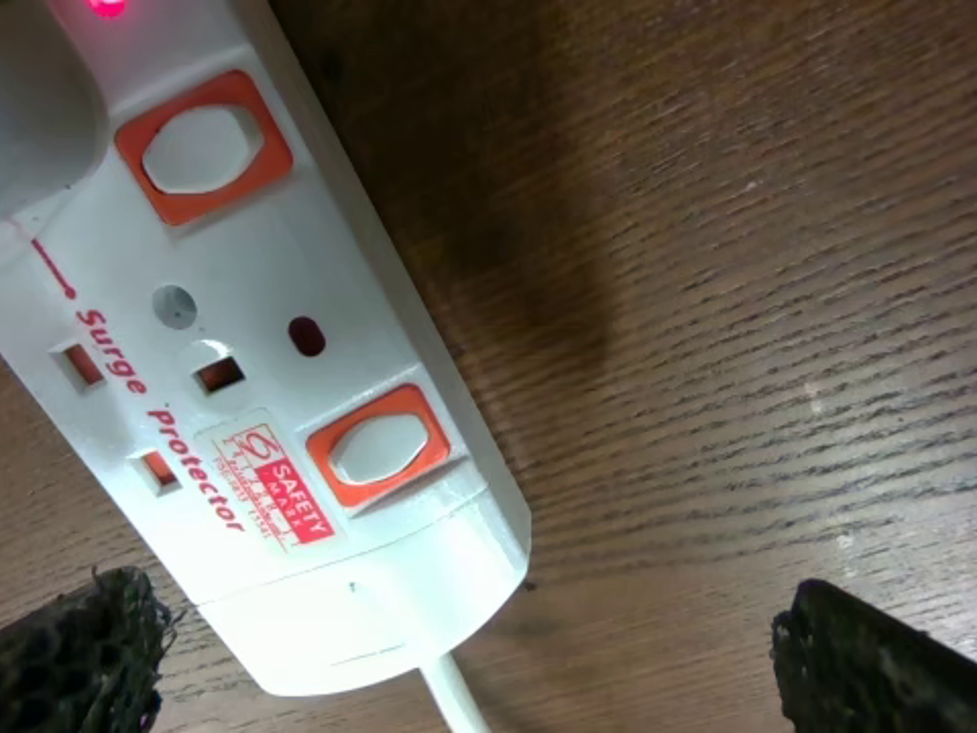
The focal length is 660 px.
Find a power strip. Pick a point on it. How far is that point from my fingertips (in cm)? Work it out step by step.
Where the fingertips would meet: pixel (475, 606), depth ≈ 9.5 cm
Power strip: pixel (190, 298), depth ≈ 10.5 cm
Ahead = object depth - fingertip depth = 10.5 - 9.5 = 1.0 cm
Right of the fingertips ≈ -4.5 cm
Down from the fingertips ≈ -4.5 cm
Total distance = sqrt(ahead^2 + right^2 + down^2) = sqrt(1.0^2 + (-4.5)^2 + (-4.5)^2) = 6.4 cm
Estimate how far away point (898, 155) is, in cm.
11.0
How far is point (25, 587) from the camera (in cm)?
17.1
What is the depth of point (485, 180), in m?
0.12
